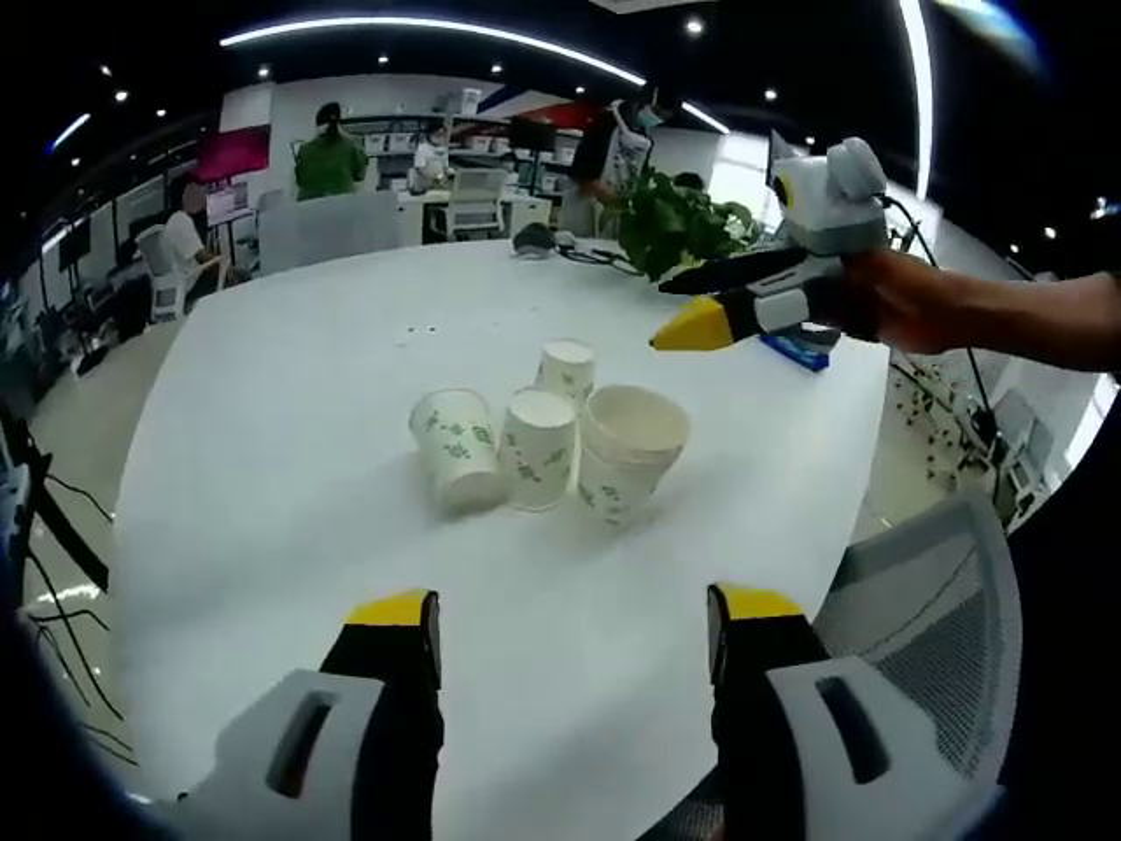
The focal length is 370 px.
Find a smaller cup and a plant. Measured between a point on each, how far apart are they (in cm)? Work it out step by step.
Smaller cup: at (566, 372), depth ≈ 35.2 cm
Plant: at (671, 226), depth ≈ 67.0 cm
Gap in the image plane ≈ 41.3 cm
Depth gap = 67.0 − 35.2 = 31.8 cm
Distance = √(gap in the image plane² + depth gap²) = √(41.3² + 31.8²) = 52.1 cm
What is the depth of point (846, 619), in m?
0.241
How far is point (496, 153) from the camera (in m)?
4.079
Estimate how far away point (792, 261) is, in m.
0.229
